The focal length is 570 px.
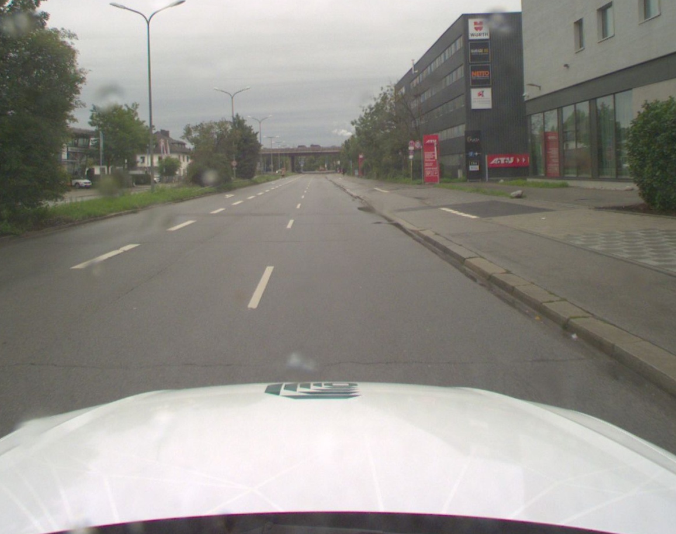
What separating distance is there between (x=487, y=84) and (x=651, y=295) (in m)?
37.8

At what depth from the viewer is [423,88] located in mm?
47477

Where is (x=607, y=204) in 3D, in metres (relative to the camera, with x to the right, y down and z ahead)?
(7.64, -1.85, 16.53)

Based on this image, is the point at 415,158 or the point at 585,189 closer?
the point at 585,189

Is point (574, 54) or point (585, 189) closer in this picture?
point (585, 189)

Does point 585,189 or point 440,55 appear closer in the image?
point 585,189

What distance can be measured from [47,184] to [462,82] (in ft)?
112

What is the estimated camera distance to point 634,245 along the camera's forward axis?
9283mm

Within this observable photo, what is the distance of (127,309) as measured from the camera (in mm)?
6383

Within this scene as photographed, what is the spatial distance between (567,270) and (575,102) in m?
22.9

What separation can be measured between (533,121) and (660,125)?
2985 centimetres

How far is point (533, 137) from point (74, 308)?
39639 millimetres

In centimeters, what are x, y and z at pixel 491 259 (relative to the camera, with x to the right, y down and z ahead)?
(230, -17, 881)

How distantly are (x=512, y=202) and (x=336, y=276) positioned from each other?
12.9 m

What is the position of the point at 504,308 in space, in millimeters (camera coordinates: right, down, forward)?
(1795, 402, 6455)

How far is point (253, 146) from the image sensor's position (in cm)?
6438

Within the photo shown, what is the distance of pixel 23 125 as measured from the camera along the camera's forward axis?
12931 millimetres

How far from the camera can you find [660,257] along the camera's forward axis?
26.9 feet

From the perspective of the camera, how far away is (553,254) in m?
8.93

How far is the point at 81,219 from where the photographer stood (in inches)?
663

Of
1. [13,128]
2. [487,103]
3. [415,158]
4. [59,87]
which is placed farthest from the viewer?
[415,158]

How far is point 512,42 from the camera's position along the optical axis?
4024 cm

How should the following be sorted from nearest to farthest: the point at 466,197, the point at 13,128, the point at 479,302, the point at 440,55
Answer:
the point at 479,302
the point at 13,128
the point at 466,197
the point at 440,55
